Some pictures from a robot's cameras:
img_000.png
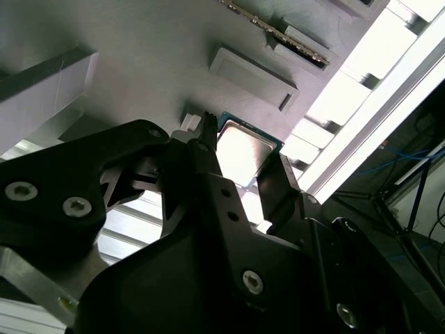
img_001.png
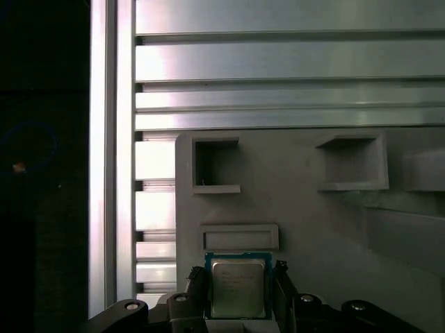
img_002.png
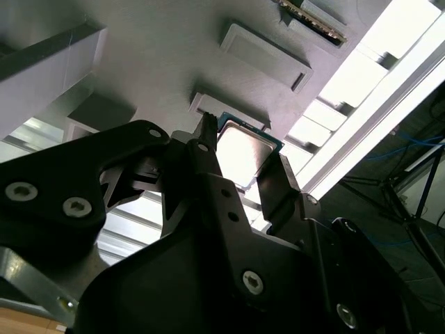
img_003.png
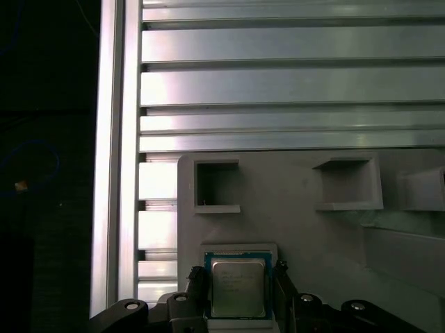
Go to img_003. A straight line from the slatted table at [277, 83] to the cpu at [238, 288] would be 17.1 centimetres long.
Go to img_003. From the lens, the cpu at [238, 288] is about 15.0 centimetres away.
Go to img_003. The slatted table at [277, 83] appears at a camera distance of 23.8 centimetres.
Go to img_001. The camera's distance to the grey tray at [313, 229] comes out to 20.9 centimetres.
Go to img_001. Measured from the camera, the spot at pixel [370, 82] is 22.4 centimetres away.
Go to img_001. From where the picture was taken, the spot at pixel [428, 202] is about 21.0 centimetres away.
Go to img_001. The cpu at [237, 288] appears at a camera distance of 15.2 centimetres.
